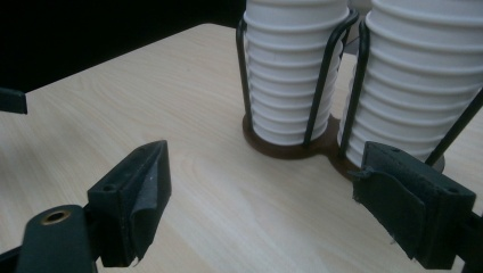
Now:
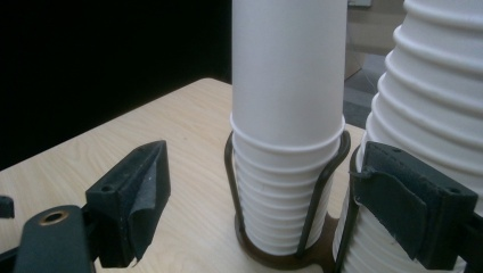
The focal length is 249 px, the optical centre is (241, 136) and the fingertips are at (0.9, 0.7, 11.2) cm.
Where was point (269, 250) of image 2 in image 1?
[277, 141]
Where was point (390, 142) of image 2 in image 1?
out of view
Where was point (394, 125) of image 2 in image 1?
out of view
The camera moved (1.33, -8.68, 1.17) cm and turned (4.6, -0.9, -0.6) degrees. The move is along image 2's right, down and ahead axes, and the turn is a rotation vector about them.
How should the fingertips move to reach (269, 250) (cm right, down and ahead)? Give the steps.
Same point in image 1: (277, 141)
Lens distortion: small
Corrected for the turn = (277, 141) rotated by (-4.6, 0.9, 0.6) degrees = (281, 162)
Shift in y = 162 - 250 = -88 px
Pixels from centre = 162 - 136 = 26 px
Depth = (focal length * move down - pixels from centre * move ahead) / shift = (249 * (-8.68) - 26 * 1.17) / (-88) = (-2161.32 - 30.42) / (-88) = -2191.74 / (-88) = 24.9 cm
Right of the camera ~ 2.9 cm
Down from the camera ~ 11.6 cm
From the fingertips = (right, down, depth) - fingertips = (2.9, 11.6, 24.9) - (0.9, 0.7, 11.2) = (2.0, 10.9, 13.7) cm
Between the fingers? no
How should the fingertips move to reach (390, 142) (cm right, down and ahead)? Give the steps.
Same point in image 1: out of view, so can't triangulate
Depth ~ 13.4 cm
Right of the camera = (x - centre x) * depth / focal length = (390 - 241) * 13.4 / 249 = 8.0 cm
Down from the camera = (y - centre y) * depth / focal length = (142 - 136) * 13.4 / 249 = 0.3 cm
From the fingertips = (right, down, depth) - fingertips = (8.0, 0.3, 13.4) - (0.9, 0.7, 11.2) = (7.1, -0.4, 2.2) cm
Between the fingers? no
